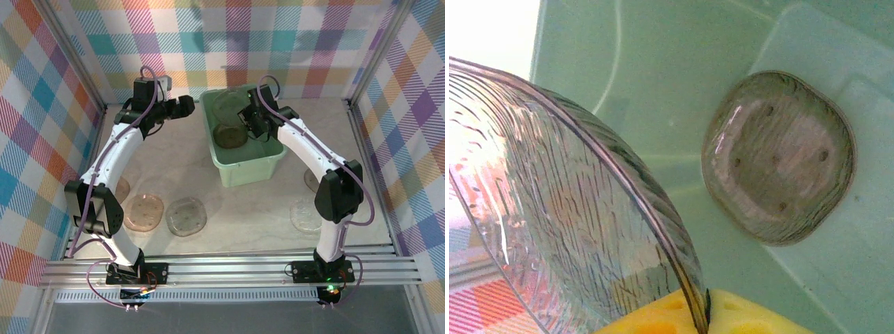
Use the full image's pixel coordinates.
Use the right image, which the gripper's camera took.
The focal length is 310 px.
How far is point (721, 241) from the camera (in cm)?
30.2
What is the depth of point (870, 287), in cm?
25.2
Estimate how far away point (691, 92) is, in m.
0.277
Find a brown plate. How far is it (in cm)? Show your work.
Position in the image: (780, 157)
Edges: (717, 110), (836, 204)
Apparent size = √((836 − 717)² + (204 − 110)²) = 152 px
Physical size ≈ 14.3 cm
Depth = focal length × physical size ÷ apparent size = 310 × 14.3 ÷ 152 = 29.2 cm
